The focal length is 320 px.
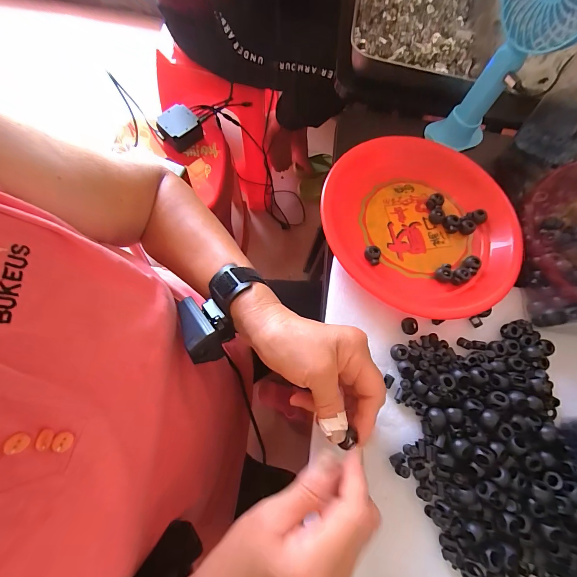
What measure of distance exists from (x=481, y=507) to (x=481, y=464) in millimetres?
36

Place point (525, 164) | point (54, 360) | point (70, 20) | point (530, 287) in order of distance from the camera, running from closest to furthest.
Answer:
point (54, 360) → point (530, 287) → point (525, 164) → point (70, 20)

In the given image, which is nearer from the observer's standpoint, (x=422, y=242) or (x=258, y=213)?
(x=422, y=242)

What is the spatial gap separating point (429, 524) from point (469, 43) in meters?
0.617

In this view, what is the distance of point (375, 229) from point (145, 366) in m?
0.279

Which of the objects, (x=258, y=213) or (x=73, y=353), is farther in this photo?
(x=258, y=213)

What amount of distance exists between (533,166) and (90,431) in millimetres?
524

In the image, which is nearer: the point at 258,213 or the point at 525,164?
the point at 525,164

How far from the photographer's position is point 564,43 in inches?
11.35

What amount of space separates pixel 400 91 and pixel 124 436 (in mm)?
507

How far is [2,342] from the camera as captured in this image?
17.7cm

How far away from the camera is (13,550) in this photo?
0.174 metres

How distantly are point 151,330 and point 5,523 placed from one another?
136 millimetres

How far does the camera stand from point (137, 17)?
53.22 inches

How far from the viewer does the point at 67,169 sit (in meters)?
0.242

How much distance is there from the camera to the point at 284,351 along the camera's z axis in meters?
0.249

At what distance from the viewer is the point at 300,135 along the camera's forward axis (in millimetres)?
1142

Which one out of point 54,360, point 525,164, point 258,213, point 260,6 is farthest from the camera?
point 258,213

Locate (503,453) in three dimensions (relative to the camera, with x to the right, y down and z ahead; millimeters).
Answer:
(192, 147, 284)

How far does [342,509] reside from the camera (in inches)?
8.19

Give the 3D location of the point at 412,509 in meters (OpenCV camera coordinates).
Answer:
(0.112, 0.200, 0.288)

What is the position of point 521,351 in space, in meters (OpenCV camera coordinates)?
(0.244, 0.066, 0.334)

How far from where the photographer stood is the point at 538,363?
33.1 cm
